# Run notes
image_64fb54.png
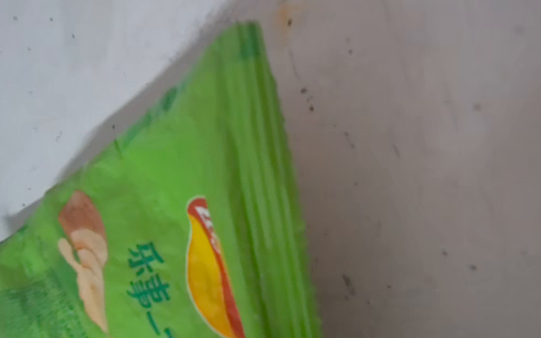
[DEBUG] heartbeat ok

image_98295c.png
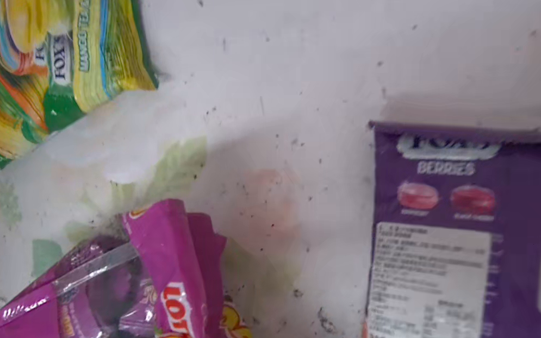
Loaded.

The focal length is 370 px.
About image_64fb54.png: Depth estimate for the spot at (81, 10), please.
0.155m
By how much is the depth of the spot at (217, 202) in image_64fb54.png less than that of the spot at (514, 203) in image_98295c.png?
0.053m
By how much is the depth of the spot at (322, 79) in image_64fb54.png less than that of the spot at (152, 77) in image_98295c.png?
0.142m
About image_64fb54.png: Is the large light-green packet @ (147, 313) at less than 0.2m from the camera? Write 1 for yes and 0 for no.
1
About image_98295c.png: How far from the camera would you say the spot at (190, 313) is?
0.139m
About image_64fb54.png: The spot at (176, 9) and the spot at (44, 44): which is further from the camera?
the spot at (44, 44)
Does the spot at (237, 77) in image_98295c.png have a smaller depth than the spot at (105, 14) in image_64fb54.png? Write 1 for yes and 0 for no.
0
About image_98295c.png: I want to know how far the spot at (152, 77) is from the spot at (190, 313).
0.149m
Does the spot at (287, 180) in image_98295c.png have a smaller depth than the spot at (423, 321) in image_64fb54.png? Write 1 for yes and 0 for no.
0
